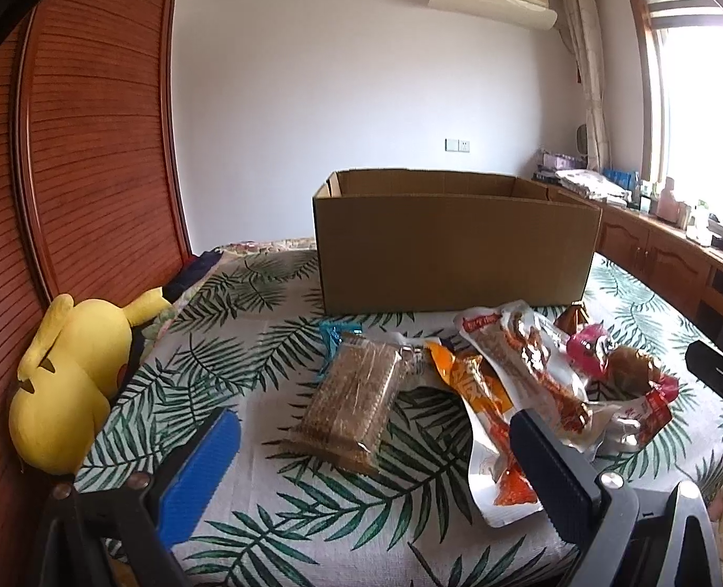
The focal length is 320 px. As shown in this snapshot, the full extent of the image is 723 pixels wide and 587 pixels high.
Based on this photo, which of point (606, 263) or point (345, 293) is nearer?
point (345, 293)

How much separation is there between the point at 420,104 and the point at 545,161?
0.94 meters

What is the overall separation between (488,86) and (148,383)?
235.1 centimetres

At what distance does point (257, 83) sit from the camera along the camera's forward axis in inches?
66.15

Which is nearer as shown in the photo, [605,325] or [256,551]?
[256,551]

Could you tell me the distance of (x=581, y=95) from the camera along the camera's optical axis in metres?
1.69

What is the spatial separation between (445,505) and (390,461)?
44 millimetres

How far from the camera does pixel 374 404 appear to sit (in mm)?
185

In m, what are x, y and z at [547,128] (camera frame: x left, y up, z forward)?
(-1.326, 1.234, 1.846)

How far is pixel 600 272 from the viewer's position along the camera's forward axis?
41.7 cm

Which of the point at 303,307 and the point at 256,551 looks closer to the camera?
the point at 256,551

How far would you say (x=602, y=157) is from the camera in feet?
4.95

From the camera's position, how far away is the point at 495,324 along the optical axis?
26.5 cm

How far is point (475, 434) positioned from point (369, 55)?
2179 mm

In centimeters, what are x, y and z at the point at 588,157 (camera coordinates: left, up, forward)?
(-146.1, 93.0, 159.9)

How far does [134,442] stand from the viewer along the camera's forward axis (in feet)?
0.58

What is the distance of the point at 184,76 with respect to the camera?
1.58 metres

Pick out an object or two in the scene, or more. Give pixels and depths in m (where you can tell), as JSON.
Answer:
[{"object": "orange foil pouch", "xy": [476, 385], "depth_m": 0.199}, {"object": "slatted reddish wooden wardrobe", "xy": [90, 143]}, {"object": "open brown corrugated cardboard box", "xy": [455, 248], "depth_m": 0.292}, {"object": "soft yellow plush toy", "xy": [71, 374]}]
